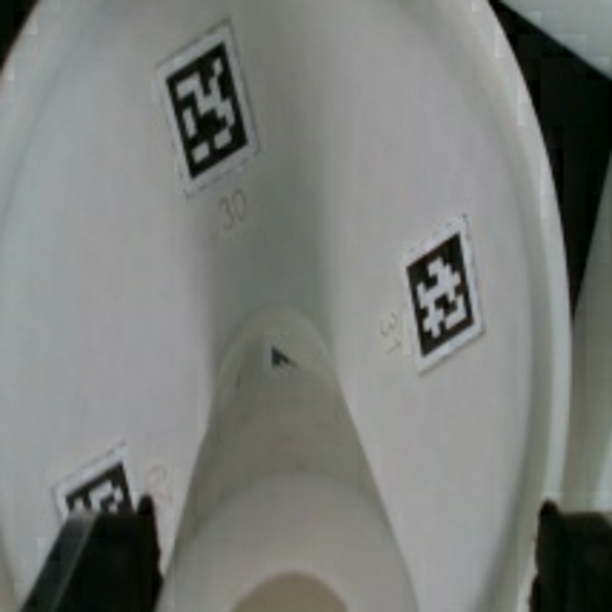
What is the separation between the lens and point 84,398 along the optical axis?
156 millimetres

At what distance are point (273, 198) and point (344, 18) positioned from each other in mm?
42

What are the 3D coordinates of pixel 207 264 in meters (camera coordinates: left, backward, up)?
(0.034, -0.155, 0.008)

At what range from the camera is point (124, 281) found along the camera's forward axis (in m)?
0.153

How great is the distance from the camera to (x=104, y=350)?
15.5cm

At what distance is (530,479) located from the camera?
16.9 cm

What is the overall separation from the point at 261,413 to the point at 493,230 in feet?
0.376

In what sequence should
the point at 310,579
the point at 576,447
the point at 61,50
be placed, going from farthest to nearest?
the point at 576,447 > the point at 61,50 > the point at 310,579

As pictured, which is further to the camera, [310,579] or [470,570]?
[470,570]

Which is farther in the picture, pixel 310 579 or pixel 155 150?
pixel 155 150

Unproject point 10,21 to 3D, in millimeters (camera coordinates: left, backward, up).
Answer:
(94, -145, 51)

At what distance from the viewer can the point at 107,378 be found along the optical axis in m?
0.156

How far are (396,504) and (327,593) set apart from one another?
0.358 ft

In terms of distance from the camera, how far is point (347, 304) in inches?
6.35

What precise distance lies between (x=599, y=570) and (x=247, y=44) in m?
0.126

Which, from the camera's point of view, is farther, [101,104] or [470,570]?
[470,570]

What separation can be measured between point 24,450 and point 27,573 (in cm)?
2.5

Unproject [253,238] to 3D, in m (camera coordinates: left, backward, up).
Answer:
(0.018, -0.156, 0.013)

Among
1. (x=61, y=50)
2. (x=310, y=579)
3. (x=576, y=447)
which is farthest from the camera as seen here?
(x=576, y=447)

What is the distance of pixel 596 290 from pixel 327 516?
0.144m

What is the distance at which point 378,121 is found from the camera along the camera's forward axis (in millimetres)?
156

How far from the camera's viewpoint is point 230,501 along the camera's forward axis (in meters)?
0.068

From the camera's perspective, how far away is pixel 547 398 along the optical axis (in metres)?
0.162
